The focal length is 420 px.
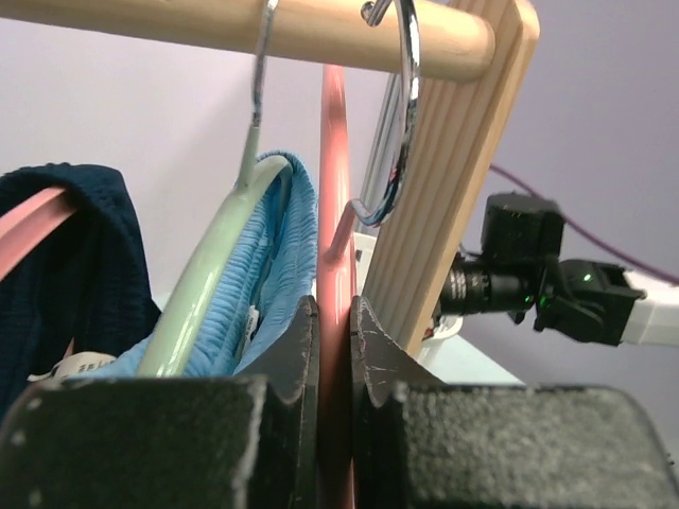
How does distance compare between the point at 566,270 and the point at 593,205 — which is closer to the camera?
the point at 566,270

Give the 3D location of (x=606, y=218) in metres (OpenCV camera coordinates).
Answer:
(0.476, -0.070, 0.743)

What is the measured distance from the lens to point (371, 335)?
10.6 centimetres

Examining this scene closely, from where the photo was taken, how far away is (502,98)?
0.601 ft

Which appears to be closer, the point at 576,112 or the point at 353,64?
the point at 353,64

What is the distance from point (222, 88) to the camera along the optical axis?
743 millimetres

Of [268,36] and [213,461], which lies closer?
[213,461]

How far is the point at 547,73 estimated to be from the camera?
0.770m

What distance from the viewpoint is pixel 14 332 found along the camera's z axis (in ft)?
0.579

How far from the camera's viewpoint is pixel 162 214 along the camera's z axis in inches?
30.36

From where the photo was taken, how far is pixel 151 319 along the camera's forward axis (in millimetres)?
206

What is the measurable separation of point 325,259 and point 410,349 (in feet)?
0.478

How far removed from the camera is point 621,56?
678mm

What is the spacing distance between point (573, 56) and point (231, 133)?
640 mm

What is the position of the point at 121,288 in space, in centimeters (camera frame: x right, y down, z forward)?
(-10.6, 1.5, 19.7)

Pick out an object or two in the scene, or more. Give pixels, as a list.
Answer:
- pink hanger [332, 159]

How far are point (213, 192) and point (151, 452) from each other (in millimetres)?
846

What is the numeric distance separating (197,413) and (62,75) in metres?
0.709
